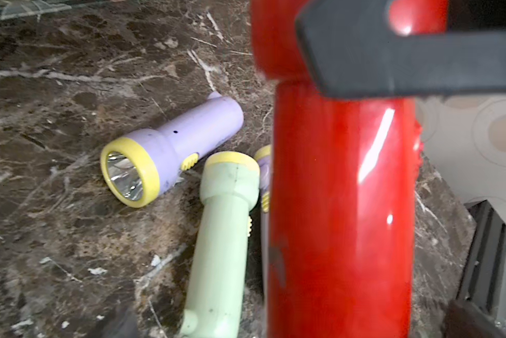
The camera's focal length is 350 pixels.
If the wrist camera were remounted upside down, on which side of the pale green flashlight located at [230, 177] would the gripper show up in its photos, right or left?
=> left
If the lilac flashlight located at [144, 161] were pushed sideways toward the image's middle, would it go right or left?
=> right
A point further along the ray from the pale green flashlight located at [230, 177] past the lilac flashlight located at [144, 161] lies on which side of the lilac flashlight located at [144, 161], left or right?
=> left
